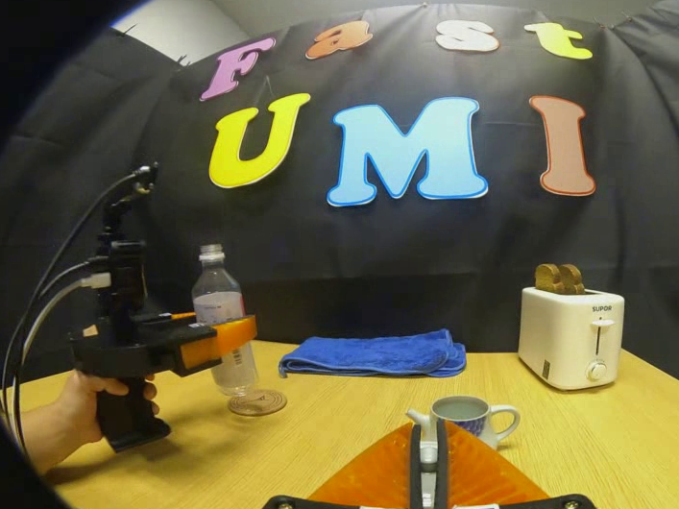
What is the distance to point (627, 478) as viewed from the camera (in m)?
0.104

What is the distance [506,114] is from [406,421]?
2.453 feet

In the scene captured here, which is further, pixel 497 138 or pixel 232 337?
pixel 497 138

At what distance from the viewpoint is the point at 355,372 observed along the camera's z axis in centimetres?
52.3

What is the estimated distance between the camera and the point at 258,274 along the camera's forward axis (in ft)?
2.506

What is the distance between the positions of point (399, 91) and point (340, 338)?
0.707m

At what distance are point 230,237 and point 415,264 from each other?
48.9 centimetres

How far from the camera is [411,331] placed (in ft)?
2.111

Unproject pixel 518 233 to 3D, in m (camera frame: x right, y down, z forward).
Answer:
(0.371, -0.059, 0.569)

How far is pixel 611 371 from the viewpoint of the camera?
289 mm

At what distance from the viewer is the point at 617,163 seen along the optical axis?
19.45 inches

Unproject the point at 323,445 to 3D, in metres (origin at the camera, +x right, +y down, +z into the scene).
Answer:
(-0.035, 0.243, 0.292)

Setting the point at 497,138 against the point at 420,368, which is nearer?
the point at 420,368

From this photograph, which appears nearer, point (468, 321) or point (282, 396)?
point (282, 396)

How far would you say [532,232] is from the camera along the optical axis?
0.559 meters

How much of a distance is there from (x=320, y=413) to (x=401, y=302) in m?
0.346

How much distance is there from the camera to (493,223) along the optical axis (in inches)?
23.08

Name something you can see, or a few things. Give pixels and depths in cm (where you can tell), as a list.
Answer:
- blue towel [375, 355]: 54.3 cm
- desk [653, 476]
- toaster [573, 334]: 32.1 cm
